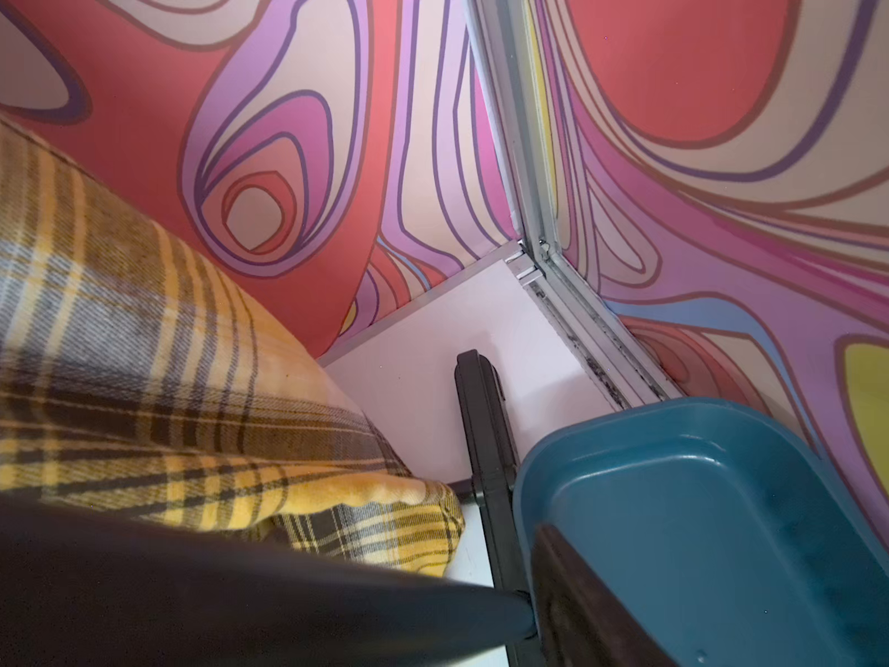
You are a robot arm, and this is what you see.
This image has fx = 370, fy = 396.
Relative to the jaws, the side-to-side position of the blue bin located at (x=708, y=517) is 0.197 m right.
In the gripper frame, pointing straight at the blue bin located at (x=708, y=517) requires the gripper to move down.
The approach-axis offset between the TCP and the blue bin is 0.112 m.
